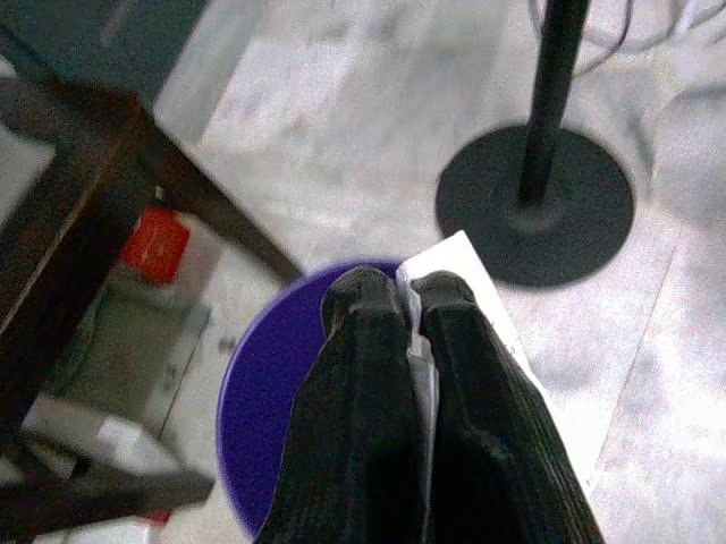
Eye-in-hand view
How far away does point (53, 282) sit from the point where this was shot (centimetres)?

Around 35.6 centimetres

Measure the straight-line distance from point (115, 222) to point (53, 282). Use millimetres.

Around 69 millimetres

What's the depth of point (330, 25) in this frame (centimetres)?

Around 92.4 centimetres

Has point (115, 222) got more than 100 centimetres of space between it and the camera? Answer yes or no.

No

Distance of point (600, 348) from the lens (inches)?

Around 24.5 inches

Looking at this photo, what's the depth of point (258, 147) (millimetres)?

Around 867 millimetres

